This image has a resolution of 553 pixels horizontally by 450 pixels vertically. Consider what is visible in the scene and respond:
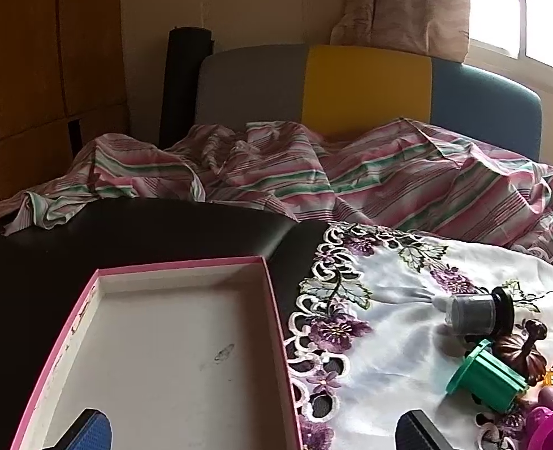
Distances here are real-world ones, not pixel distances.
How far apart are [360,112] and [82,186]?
770 mm

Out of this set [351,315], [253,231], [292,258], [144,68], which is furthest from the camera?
[144,68]

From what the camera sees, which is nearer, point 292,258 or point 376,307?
point 376,307

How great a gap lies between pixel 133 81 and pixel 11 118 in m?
0.672

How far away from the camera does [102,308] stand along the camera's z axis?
0.333 metres

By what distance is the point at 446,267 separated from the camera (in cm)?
43.9

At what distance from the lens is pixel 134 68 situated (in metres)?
1.435

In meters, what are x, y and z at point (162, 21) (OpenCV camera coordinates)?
(-0.471, -0.946, 1.316)

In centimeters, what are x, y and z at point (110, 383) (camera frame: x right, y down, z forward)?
(-13.7, 12.4, 23.9)

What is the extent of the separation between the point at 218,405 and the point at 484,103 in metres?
1.068

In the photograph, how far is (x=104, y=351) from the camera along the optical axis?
0.896 feet

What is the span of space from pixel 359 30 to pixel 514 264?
3.161 feet

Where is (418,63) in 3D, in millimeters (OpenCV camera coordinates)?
(431, -519, 932)

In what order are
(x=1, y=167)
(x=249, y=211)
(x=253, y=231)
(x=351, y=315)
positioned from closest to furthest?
(x=351, y=315) < (x=253, y=231) < (x=249, y=211) < (x=1, y=167)

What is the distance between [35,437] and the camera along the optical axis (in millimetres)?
171

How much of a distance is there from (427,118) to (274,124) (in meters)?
0.445

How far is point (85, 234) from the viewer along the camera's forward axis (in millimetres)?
522

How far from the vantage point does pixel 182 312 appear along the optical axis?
328mm

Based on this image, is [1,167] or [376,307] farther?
[1,167]

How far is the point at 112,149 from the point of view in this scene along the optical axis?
0.812 metres

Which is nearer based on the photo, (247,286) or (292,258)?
(247,286)

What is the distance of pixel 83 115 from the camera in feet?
4.062

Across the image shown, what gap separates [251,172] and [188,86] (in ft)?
2.127
